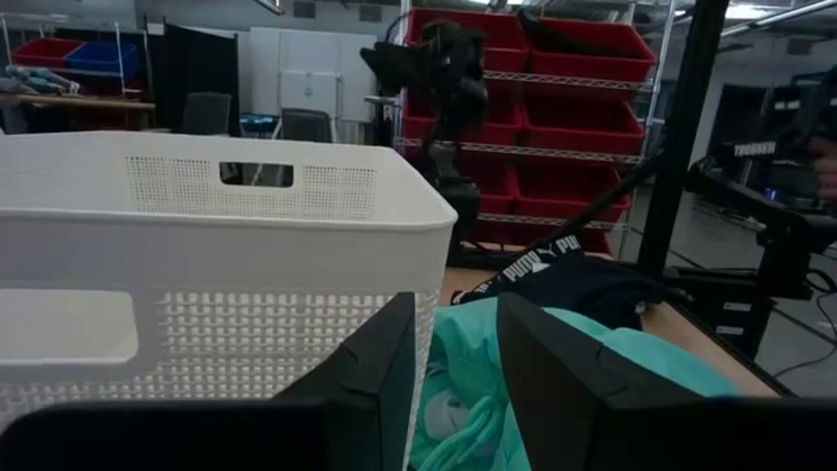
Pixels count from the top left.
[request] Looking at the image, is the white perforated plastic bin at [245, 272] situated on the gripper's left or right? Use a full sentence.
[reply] The white perforated plastic bin at [245, 272] lies to the gripper's left.
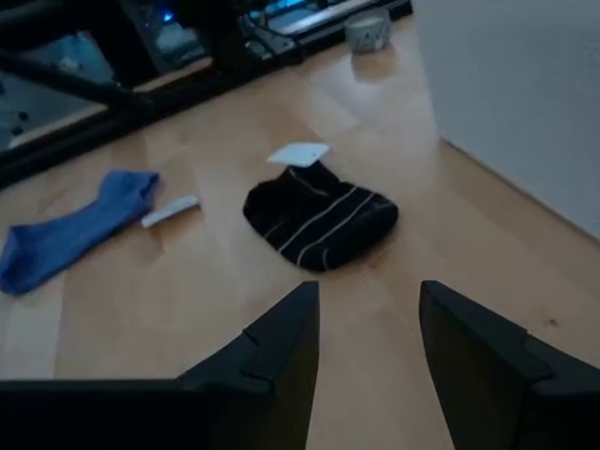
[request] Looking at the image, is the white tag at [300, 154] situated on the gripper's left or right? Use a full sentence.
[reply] The white tag at [300, 154] lies to the gripper's left.
